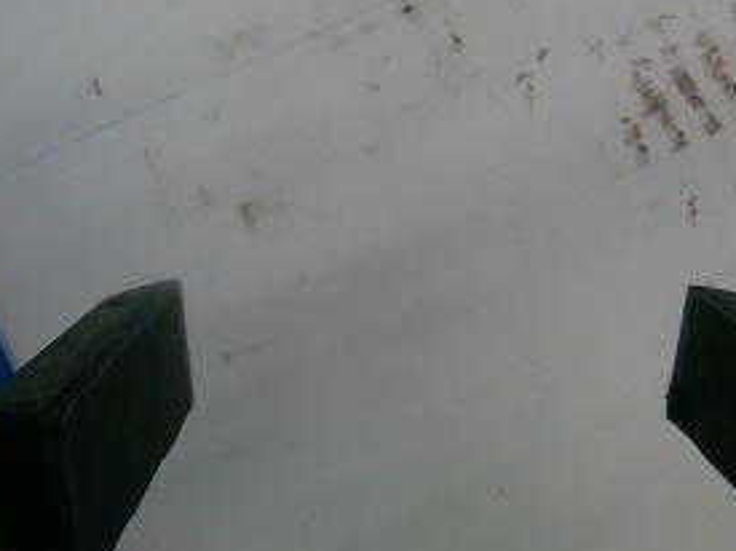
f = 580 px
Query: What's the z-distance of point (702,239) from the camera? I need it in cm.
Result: ~17.4 cm
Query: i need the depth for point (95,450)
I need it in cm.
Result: ~7.0 cm
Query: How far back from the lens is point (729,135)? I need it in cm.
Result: ~17.4 cm
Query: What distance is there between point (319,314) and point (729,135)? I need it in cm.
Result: ~13.5 cm
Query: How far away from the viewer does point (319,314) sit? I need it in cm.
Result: ~17.2 cm
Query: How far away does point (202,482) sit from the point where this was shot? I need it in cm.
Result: ~17.3 cm
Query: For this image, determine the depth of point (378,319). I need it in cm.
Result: ~17.3 cm
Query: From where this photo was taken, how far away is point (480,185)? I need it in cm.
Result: ~17.2 cm
